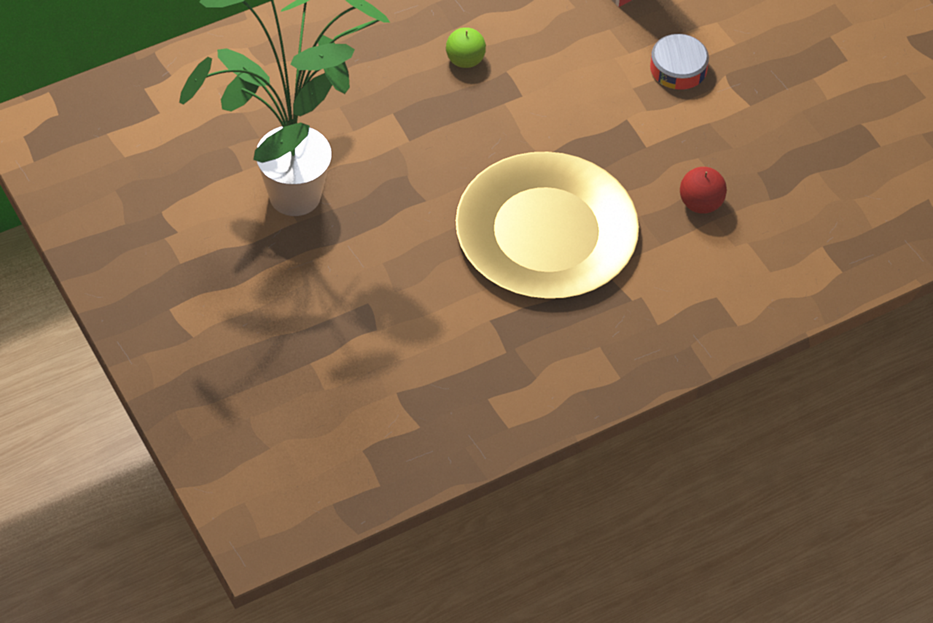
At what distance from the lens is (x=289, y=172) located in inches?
139.26

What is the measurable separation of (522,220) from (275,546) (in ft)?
2.050

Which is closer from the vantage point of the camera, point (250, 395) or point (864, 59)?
point (250, 395)

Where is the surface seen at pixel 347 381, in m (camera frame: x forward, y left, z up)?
(3.454, 0.162, -0.095)

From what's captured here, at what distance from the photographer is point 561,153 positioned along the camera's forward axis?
3.670m

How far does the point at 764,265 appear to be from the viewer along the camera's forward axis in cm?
358.8

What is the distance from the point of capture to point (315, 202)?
141.97 inches

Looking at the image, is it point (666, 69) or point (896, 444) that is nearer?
point (666, 69)

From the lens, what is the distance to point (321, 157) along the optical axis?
3554mm

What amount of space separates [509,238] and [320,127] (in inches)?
13.29

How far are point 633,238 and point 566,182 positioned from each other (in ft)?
0.457

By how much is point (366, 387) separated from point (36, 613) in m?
0.844

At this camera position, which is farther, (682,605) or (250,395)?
(682,605)

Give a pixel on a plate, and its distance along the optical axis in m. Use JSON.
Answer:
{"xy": [547, 225], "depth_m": 3.612}

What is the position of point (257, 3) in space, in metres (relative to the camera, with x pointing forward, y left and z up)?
(4.283, 0.351, 0.518)

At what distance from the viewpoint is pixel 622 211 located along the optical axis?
361.7cm

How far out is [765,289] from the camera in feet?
11.696

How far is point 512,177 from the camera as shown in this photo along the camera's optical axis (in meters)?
3.650
